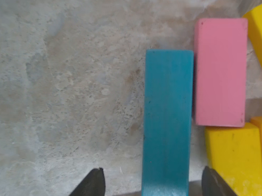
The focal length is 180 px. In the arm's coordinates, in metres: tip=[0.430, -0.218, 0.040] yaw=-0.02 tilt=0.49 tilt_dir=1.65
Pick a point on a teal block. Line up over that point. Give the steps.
Teal block: pixel (167, 128)
Where the gripper would land: (155, 165)
Offset right in the image ~ 0.008 m
Offset up in the image ~ 0.021 m
Image right, in the arm's axes = (cos(yaw), sin(yaw)) = (cos(-0.02), sin(-0.02)) = (1.000, -0.020)
Image up, in the arm's axes = (-sin(yaw), cos(yaw)) = (0.020, 1.000)
Move = offset right * image right + offset up * image up = 0.008 * (1.000, -0.020) + 0.021 * (0.020, 1.000) = (0.008, 0.021) m
New position = tip + move = (0.430, -0.218) + (0.008, 0.021) = (0.438, -0.197) m
Length of the move = sqrt(0.008**2 + 0.021**2) = 0.022 m
Lined up before moving (within 0.02 m)? 0.022 >= 0.02, so no
